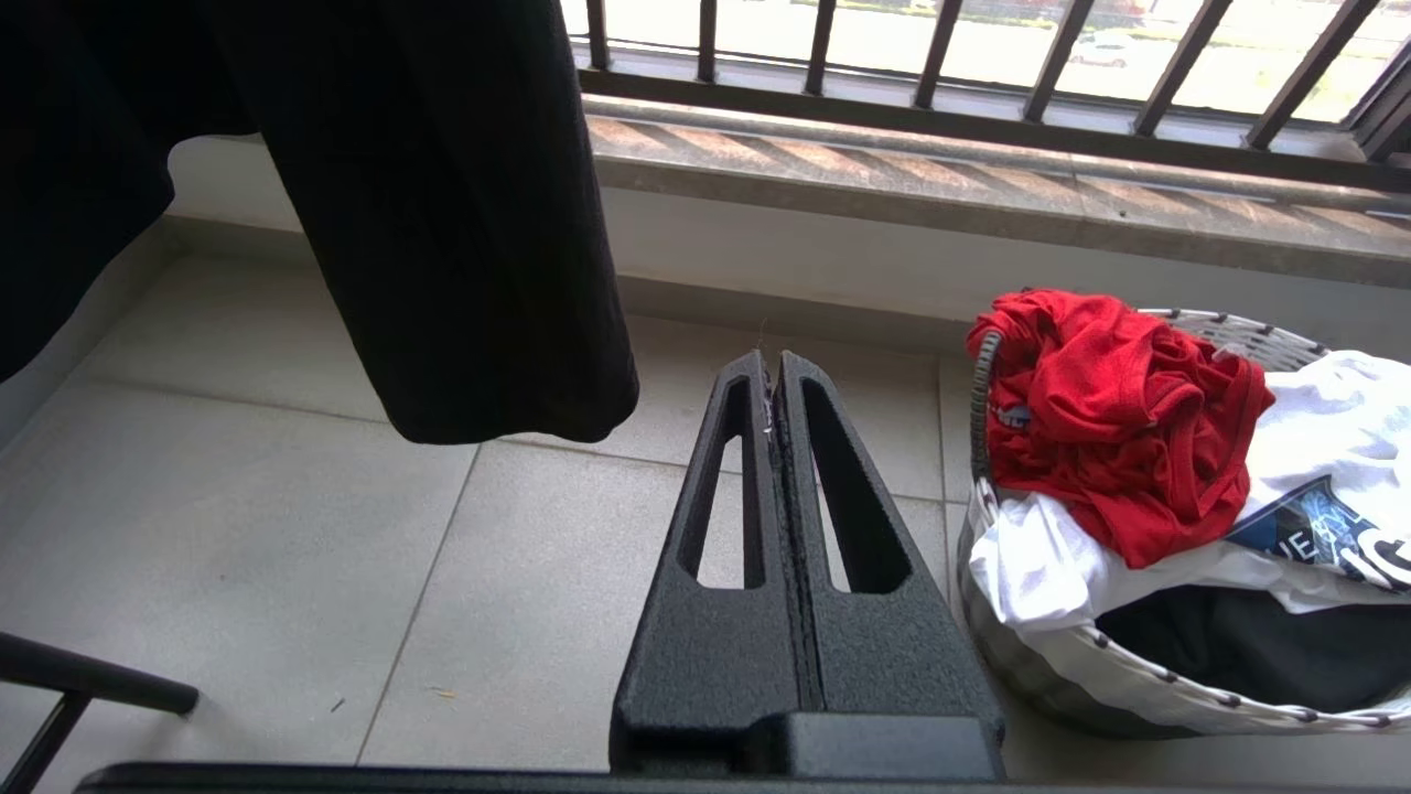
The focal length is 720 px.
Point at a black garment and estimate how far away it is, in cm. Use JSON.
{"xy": [1320, 660], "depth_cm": 49.4}
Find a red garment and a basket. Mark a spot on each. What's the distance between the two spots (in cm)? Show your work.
Red garment: at (1129, 448), depth: about 48.9 cm
Basket: at (1109, 693), depth: about 54.4 cm
Offset across the image: about 19.2 cm
Depth offset = 54.4 - 48.9 = 5.5 cm
Straight-line distance = sqrt(offset across the image^2 + depth offset^2) = sqrt(19.2^2 + 5.5^2) = 20.0 cm
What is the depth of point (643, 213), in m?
0.899
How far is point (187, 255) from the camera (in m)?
1.092
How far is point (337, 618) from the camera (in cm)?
79.3
